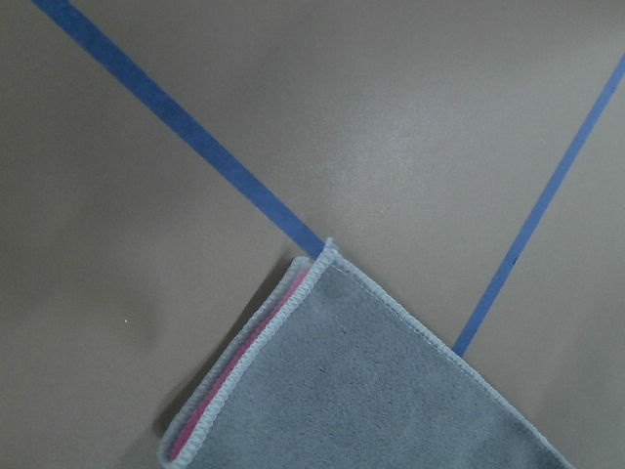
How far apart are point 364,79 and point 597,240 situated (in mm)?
215

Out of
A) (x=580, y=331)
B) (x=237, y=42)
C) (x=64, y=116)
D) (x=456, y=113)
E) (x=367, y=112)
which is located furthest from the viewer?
(x=580, y=331)

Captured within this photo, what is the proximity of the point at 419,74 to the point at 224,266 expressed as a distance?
0.150 metres

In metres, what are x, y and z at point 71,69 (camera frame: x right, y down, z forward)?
(-0.095, -0.066, 0.178)

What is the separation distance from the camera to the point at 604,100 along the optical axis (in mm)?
321

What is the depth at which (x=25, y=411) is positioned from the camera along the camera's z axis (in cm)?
17.6

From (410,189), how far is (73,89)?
0.168 meters

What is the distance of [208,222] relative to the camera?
203 millimetres

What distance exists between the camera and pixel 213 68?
0.202 m

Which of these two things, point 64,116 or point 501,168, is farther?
point 501,168

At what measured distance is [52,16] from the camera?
17.5cm

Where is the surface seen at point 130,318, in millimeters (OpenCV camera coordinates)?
(-77, 34, 191)

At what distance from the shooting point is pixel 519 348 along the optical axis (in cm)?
29.2

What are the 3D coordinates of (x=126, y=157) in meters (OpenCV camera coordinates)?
(-0.077, -0.033, 0.188)

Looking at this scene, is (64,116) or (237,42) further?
(237,42)

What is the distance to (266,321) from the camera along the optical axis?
0.694ft

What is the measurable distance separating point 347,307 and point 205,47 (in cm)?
14.0

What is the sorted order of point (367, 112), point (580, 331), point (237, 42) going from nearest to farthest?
point (237, 42), point (367, 112), point (580, 331)

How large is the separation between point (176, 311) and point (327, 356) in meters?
0.080

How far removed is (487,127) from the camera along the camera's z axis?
27.4cm

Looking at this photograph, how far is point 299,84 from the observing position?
22.0 centimetres

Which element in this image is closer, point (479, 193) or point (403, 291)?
point (403, 291)

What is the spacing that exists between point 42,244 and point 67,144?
4.1 centimetres
